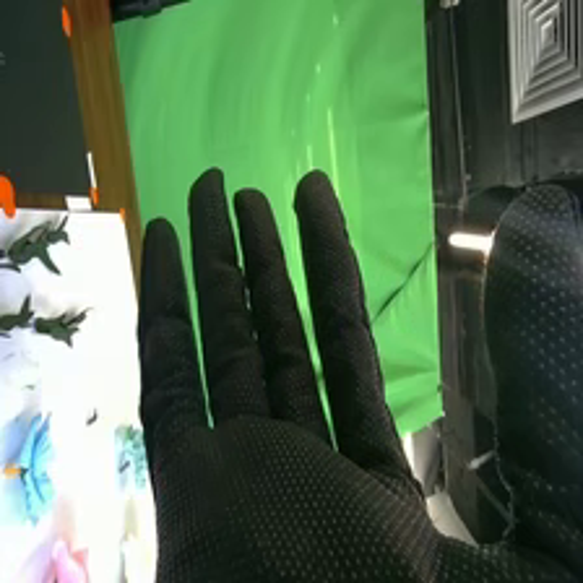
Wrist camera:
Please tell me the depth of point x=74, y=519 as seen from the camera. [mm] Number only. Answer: 260
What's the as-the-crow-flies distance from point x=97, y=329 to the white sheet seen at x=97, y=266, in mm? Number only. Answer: 43
